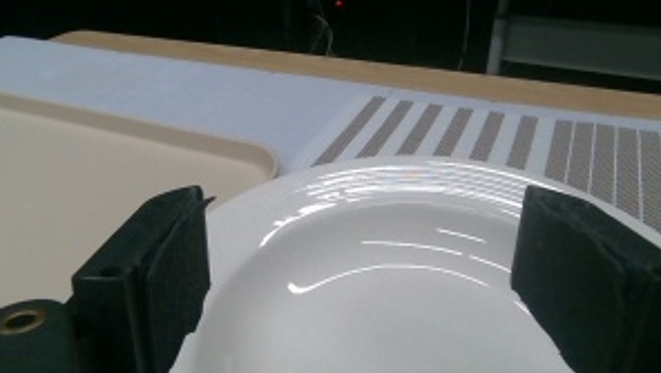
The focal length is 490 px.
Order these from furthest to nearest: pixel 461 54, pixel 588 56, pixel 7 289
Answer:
pixel 461 54, pixel 588 56, pixel 7 289

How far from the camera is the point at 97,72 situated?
18.89 inches

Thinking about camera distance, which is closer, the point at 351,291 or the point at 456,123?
the point at 351,291

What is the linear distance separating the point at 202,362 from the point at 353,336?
0.195 ft

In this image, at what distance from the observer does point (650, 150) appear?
298 mm

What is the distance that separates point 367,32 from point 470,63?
0.413 m

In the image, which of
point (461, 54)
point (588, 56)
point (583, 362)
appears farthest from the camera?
point (461, 54)

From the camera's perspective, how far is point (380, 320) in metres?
0.196

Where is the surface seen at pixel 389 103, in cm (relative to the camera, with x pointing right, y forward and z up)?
(4.5, 37.6, 6.3)

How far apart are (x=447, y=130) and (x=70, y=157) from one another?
10.32 inches

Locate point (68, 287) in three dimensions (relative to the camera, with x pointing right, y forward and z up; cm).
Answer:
(-12.7, 23.0, -4.9)

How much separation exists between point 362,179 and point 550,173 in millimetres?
125

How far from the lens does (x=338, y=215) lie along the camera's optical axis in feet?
0.738

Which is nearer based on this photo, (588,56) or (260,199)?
(260,199)

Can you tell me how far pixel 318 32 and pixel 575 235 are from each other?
6.339 feet

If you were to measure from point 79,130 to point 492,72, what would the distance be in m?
1.468

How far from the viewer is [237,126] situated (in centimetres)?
36.4

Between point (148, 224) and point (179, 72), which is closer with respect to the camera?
point (148, 224)

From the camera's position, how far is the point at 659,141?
30.5 cm

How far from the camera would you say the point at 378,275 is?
0.214m

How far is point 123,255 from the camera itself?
72 millimetres

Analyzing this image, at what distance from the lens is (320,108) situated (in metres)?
0.380

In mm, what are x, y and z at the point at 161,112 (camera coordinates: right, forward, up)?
(-136, 392, 59)
